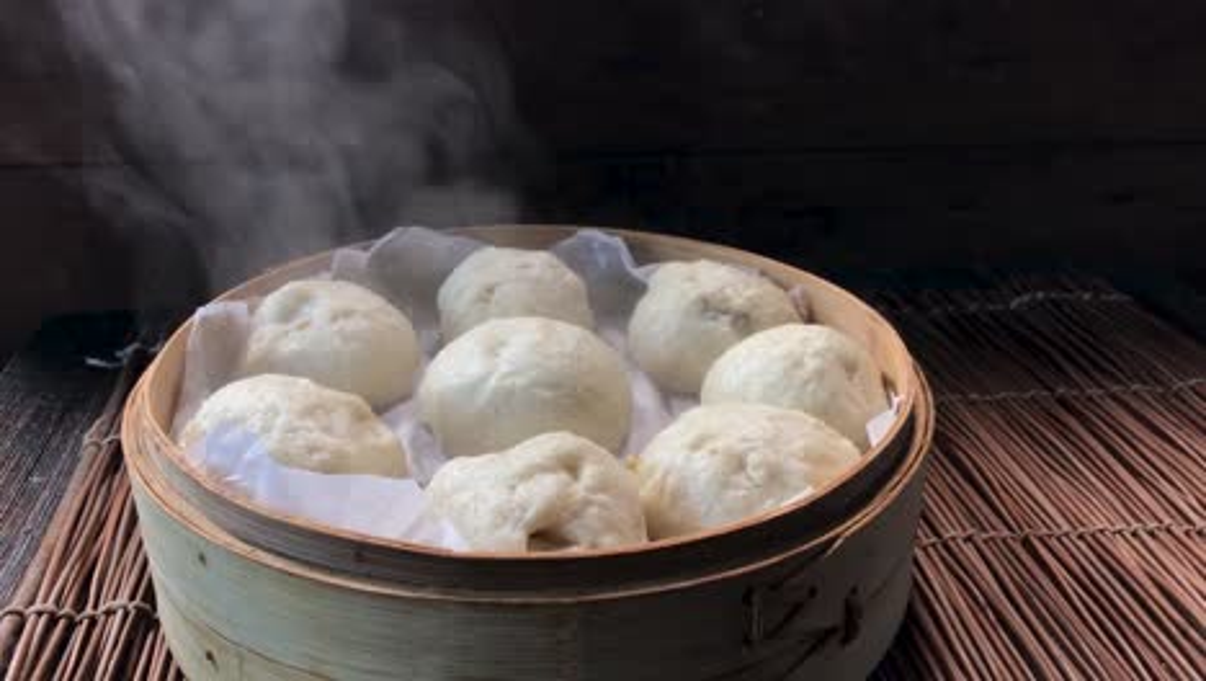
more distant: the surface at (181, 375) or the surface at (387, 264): The surface at (387, 264).
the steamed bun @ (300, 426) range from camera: 53.6 centimetres.
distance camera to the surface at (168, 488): 50.6 centimetres.
